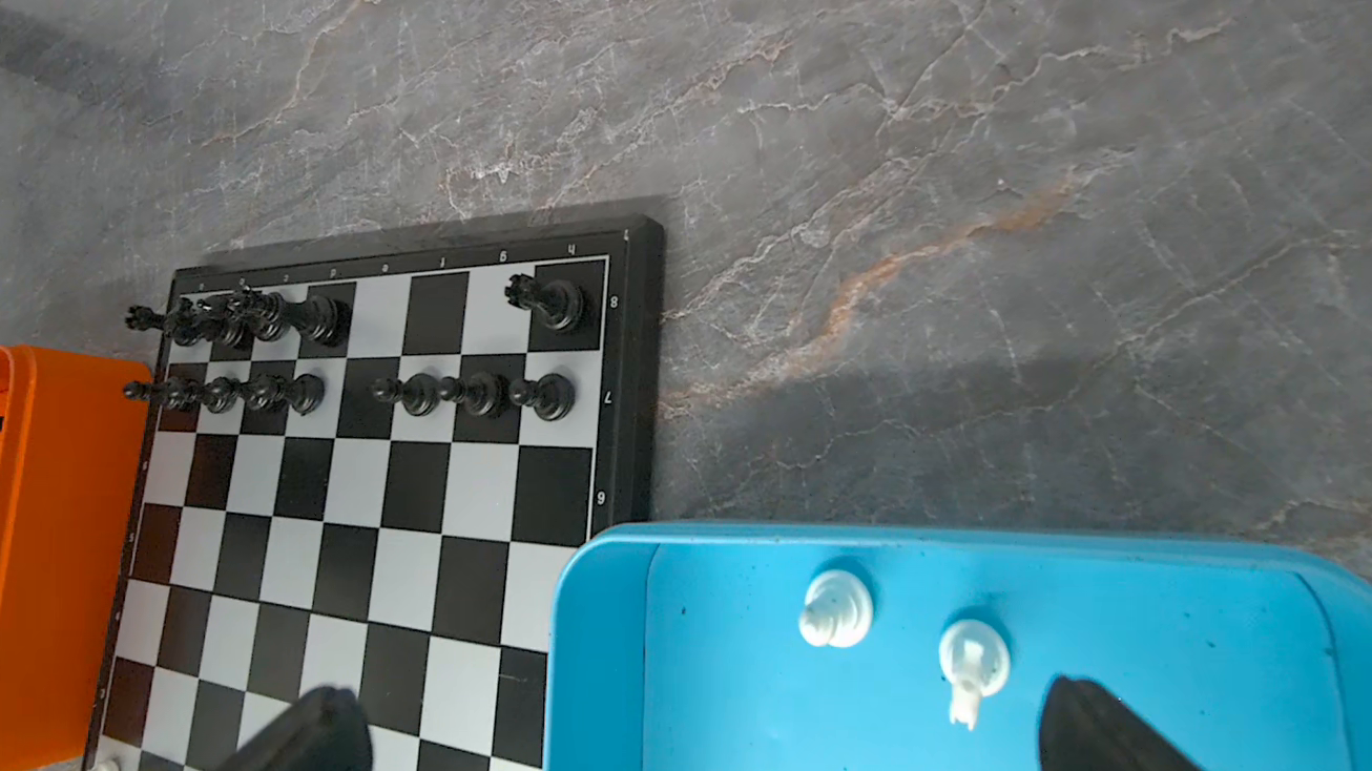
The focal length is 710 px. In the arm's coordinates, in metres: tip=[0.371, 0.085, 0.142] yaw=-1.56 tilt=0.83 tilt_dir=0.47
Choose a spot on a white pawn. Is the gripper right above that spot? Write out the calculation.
White pawn: pixel (838, 610)
Going straight down, the gripper lands at: (879, 609)
Error right in the image ≈ -0.007 m
Error up in the image ≈ 0.001 m
Image right, in the arm's axes = (cos(yaw), sin(yaw)) = (cos(-1.56), sin(-1.56)) = (0.011, -1.000)
Image up, in the arm's axes = (-sin(yaw), cos(yaw)) = (1.000, 0.011)
Move = error right × image right + error up × image up = -0.007 × (0.011, -1.000) + 0.001 × (1.000, 0.011) = (0.001, 0.007) m
New position = tip + move = (0.371, 0.085) + (0.001, 0.007) = (0.372, 0.092) m
Distance to move = √(0.001² + 0.007²) = 0.007 m
Lined up (within 0.02 m)? 0.007 < 0.02, so yes
